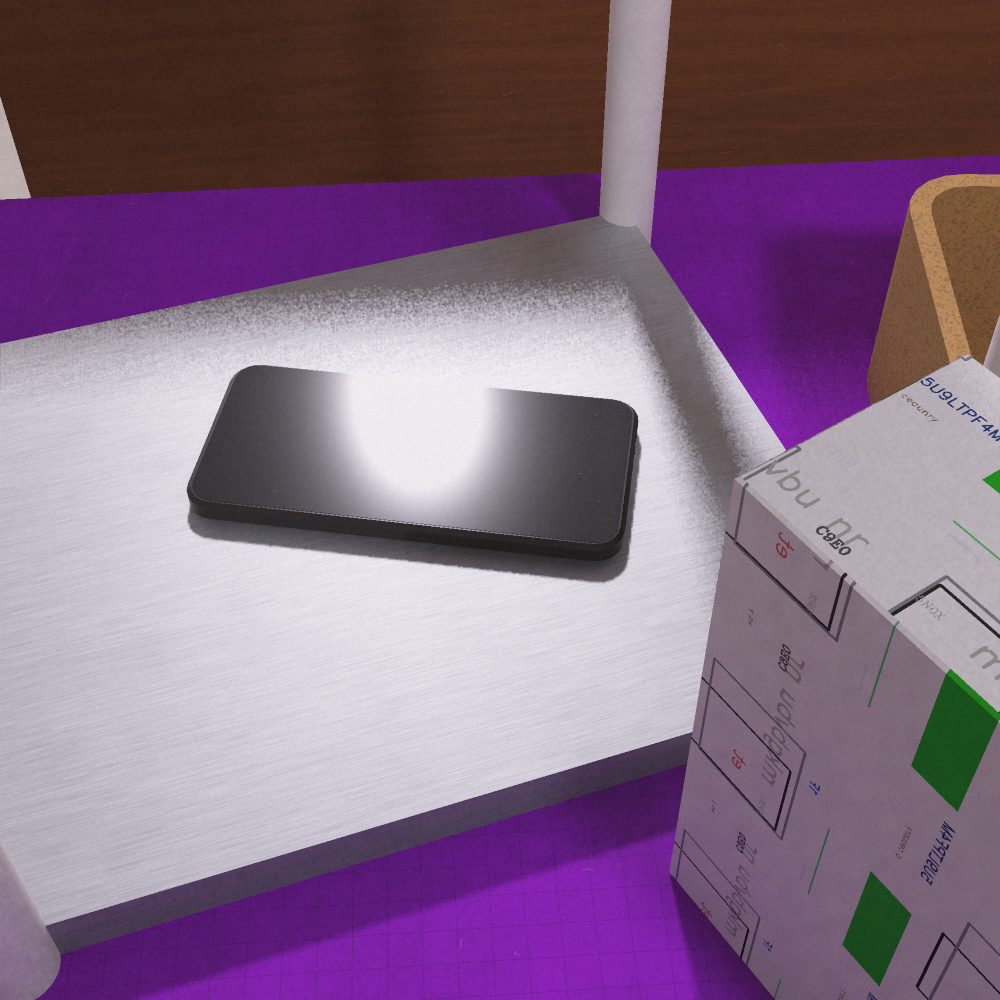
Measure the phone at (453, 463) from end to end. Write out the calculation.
Real size ~ 14.1 cm
Opposite edges: (207, 436), (630, 483)
Apparent size = sqrt((630 - 207)**2 + (483 - 436)**2) = 426 px
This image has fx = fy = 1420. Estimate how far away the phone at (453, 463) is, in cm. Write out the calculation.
Depth = focal length * real size / apparent size = 1420 * 14.1 / 426 = 47.0 cm
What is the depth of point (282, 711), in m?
0.405
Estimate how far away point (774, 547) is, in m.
0.270
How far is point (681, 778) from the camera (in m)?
0.408
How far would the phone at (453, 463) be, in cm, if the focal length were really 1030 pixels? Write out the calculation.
Depth = focal length * real size / apparent size = 1030 * 14.1 / 426 = 34.1 cm
